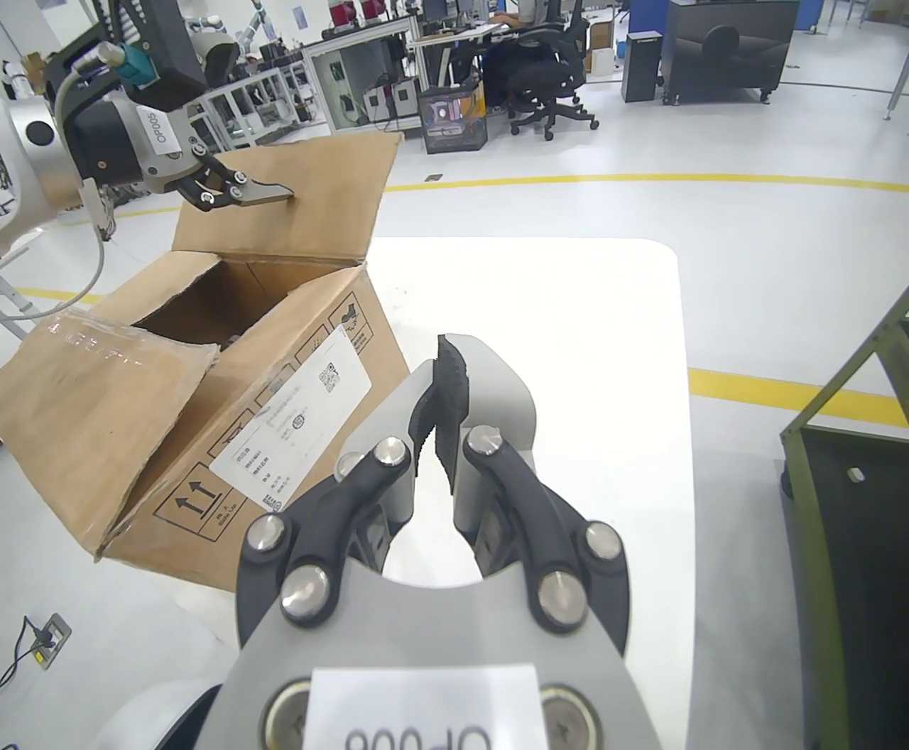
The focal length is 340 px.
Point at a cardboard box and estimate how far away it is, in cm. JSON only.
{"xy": [121, 402], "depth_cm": 19.3}
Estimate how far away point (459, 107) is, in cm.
246.4
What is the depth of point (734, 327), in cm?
106.5
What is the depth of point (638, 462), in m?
0.280
